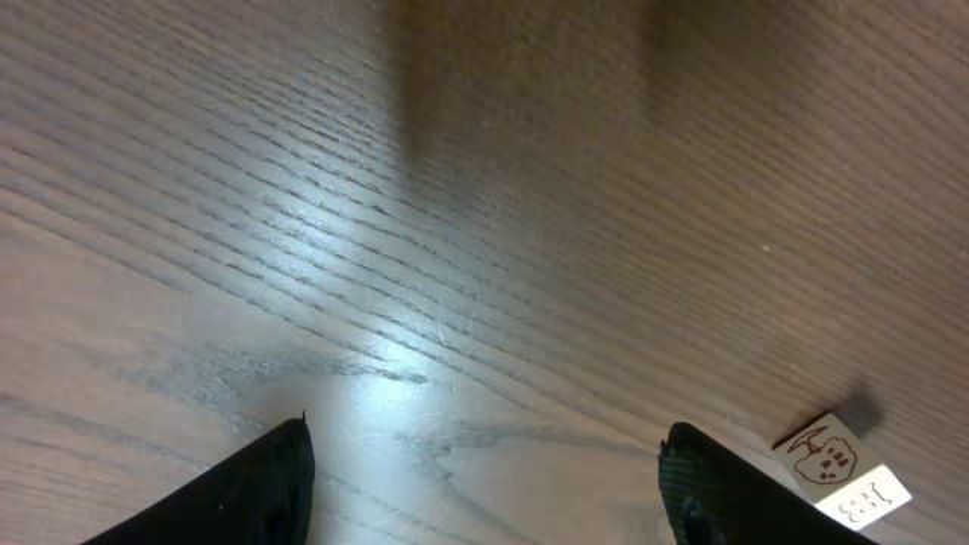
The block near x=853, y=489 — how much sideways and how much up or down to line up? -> Right 143 millimetres and down 87 millimetres.
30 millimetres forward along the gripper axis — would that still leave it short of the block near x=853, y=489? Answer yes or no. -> Yes.
